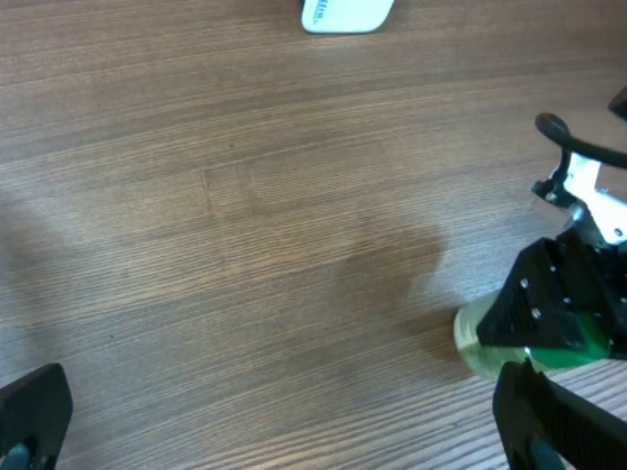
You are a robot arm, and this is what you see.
I want to know how far the spot at pixel (619,133) is from the camera. Reply in plain English.
The estimated depth of the spot at pixel (619,133) from the camera is 49.7 cm.
Now find how far the spot at pixel (216,60) is from the spot at pixel (39,440). Reply in plain English.
The estimated distance from the spot at pixel (216,60) to the spot at pixel (39,440) is 36.9 cm.
What is the distance between the camera and the spot at pixel (511,73)? Reply in plain English.
Relative to the camera, the spot at pixel (511,73) sits at a depth of 47.7 cm.
